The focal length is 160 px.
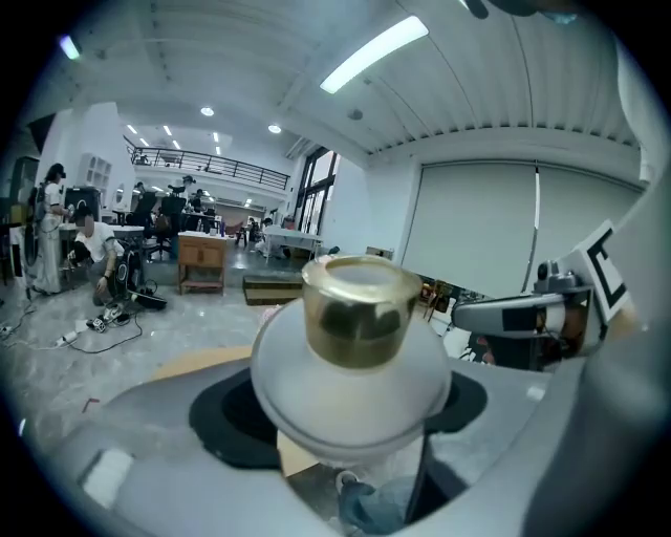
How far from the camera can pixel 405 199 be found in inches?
84.56

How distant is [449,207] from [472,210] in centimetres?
31.3

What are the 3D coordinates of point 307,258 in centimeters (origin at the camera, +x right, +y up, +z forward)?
(-80.4, 34.9, 400.3)

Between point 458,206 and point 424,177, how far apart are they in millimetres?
722

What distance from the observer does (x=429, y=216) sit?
6.632 ft

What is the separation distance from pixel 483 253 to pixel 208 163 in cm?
851.3

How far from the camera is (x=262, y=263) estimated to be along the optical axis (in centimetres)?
271.8

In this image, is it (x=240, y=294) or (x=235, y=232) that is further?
(x=235, y=232)

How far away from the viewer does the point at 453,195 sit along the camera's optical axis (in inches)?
68.47

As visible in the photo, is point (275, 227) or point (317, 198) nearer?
point (275, 227)

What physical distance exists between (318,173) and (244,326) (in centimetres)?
515.7

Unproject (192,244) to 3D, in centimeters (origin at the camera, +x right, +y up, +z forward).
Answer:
(-167.4, 31.2, 141.6)

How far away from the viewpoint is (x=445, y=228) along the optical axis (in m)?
1.86

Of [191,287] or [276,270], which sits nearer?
[191,287]

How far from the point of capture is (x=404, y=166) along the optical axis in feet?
6.95

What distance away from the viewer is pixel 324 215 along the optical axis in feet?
13.50

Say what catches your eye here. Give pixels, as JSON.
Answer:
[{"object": "shiny gold metal collar", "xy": [354, 363]}]

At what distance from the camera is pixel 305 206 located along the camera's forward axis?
5251 mm
